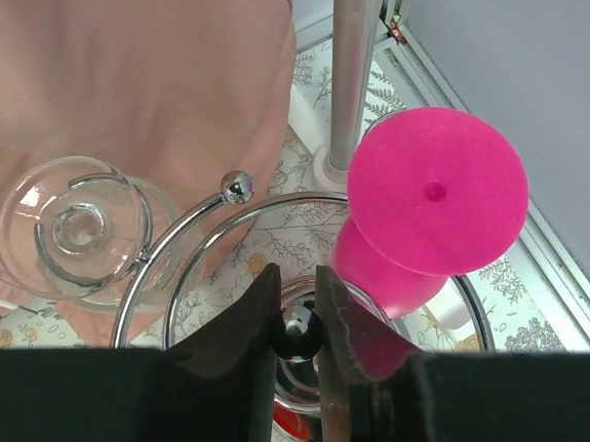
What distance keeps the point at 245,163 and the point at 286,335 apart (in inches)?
7.97

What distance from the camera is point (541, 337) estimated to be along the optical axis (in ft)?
1.286

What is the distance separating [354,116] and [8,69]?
0.228 m

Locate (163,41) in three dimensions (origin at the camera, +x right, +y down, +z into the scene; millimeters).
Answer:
(-51, -70, 172)

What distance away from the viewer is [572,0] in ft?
1.027

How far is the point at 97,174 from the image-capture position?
0.176 m

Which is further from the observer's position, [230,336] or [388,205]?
[388,205]

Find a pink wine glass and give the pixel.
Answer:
[437, 191]

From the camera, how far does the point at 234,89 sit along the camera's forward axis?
22.2 centimetres

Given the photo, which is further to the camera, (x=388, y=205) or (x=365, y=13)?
(x=365, y=13)

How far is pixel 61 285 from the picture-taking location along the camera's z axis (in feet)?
0.561

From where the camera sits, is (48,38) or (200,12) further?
(200,12)

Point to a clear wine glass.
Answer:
(76, 227)

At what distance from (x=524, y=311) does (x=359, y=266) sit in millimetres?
225

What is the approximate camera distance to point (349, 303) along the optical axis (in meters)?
0.106

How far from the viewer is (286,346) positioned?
0.355 ft

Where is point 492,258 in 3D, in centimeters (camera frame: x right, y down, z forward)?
(7.9, 1.5, 17.5)

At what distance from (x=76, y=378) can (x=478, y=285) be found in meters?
0.422

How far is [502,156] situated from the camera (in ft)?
0.610
